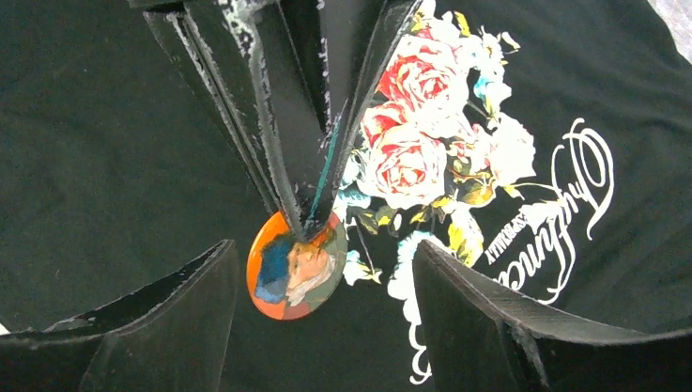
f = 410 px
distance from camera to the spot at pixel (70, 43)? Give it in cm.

That's 21.1 cm.

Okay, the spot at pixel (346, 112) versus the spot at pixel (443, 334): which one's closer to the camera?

The spot at pixel (443, 334), it seems.

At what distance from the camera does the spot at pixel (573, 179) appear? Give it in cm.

31.9 cm or so.

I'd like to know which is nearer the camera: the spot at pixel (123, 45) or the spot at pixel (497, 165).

The spot at pixel (123, 45) is closer to the camera.

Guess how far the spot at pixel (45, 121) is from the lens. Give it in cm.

20.3 cm from the camera.

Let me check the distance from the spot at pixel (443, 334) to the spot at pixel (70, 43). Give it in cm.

The distance is about 23.4 cm.

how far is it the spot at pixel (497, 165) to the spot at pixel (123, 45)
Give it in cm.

roughly 25.1 cm

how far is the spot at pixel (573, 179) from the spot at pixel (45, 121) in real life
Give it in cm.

~35.1 cm

